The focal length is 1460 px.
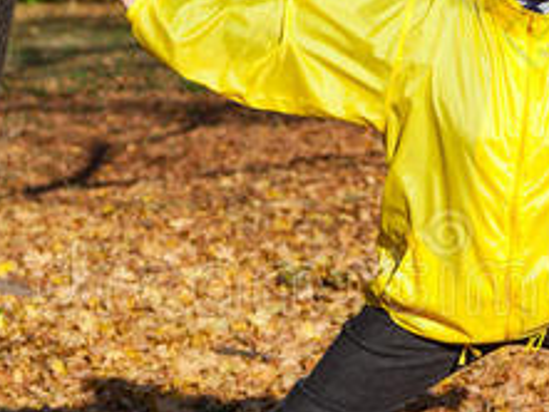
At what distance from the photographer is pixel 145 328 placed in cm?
769

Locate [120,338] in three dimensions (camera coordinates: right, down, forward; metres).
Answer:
(-0.79, 0.68, 7.53)

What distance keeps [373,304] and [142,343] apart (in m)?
3.56

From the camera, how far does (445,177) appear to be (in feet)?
12.4

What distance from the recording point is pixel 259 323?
7716mm

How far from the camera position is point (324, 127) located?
13749mm

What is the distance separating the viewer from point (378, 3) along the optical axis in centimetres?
380

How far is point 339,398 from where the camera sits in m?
4.12

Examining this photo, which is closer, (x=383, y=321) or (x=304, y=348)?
(x=383, y=321)

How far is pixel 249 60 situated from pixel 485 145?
26.4 inches

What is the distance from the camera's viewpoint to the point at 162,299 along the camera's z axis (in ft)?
26.9

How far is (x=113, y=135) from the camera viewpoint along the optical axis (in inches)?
557

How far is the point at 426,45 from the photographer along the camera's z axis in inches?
148

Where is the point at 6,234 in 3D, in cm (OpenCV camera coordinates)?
(-178, 19, 977)

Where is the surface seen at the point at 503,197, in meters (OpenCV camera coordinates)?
(0.59, -0.02, 3.76)

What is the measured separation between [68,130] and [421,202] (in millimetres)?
10891

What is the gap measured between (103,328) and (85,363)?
503mm

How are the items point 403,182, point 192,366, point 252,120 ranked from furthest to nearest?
1. point 252,120
2. point 192,366
3. point 403,182

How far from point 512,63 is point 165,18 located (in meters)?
0.93

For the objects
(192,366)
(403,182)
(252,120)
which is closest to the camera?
(403,182)

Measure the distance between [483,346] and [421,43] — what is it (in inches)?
34.2

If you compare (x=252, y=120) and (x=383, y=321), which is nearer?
(x=383, y=321)

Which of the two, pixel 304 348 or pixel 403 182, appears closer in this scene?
pixel 403 182
